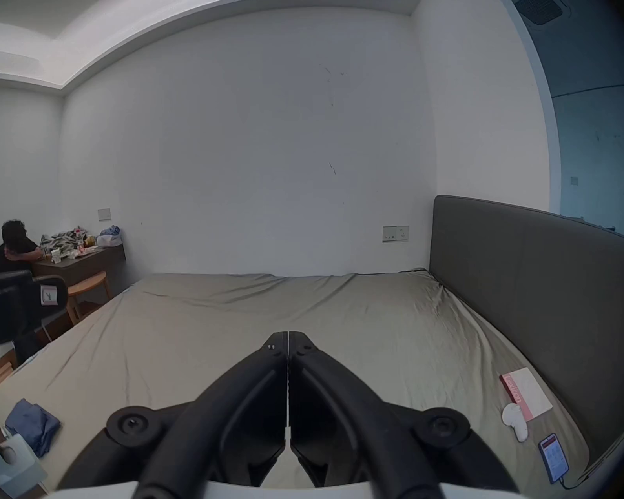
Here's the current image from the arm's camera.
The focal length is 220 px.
more remote of pixel (x=311, y=46) and pixel (x=123, y=228) = Pixel (x=123, y=228).
more remote of pixel (x=376, y=70) and pixel (x=189, y=417) = Pixel (x=376, y=70).
pixel (x=285, y=113) camera depth = 112.0 cm.
pixel (x=320, y=147) distance from lens = 117.8 cm.
camera range to pixel (x=303, y=85) = 107.1 cm.
